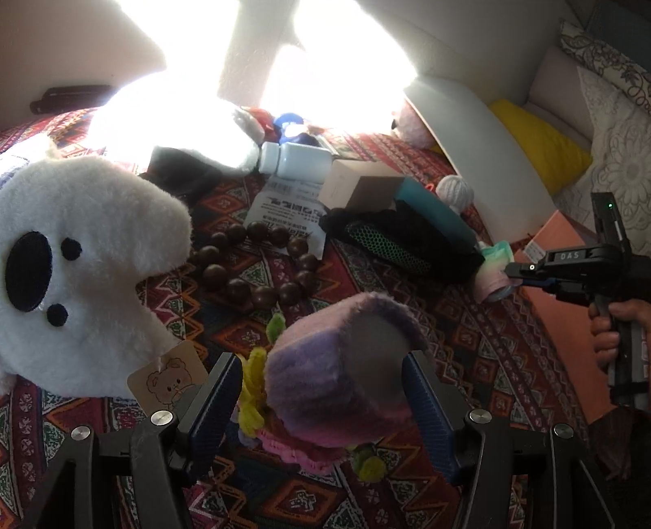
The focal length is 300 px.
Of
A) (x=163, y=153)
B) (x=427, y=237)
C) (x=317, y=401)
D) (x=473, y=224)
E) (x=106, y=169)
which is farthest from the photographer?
(x=473, y=224)

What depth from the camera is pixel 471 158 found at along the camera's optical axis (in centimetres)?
52.6

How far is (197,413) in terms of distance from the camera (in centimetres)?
6.8

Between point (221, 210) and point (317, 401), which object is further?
point (221, 210)

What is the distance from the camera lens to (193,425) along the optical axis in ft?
0.210

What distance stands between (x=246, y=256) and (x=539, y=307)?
0.421 metres

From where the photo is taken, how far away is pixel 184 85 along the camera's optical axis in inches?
10.78

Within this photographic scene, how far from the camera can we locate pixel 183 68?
0.457 m

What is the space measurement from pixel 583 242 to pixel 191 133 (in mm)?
520

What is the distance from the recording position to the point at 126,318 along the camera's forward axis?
0.123m

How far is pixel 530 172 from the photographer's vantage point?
579mm

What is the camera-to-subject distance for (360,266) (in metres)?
0.295

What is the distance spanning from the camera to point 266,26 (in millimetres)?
452

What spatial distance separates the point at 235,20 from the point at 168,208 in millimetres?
543

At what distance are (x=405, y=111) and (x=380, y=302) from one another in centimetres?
66.9

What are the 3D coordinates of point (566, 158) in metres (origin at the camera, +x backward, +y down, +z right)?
(-0.576, -0.307, 0.646)

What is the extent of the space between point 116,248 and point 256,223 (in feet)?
0.490

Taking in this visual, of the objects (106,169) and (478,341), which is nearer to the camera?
(106,169)

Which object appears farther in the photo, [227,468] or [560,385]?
[560,385]

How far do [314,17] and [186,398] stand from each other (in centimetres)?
68.9

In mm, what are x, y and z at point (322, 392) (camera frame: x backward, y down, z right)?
(-92, 38, -1)

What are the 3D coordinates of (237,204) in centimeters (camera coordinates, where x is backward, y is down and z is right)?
(-29.9, -7.1, -9.0)

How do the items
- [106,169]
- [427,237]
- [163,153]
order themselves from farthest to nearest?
[427,237] → [163,153] → [106,169]
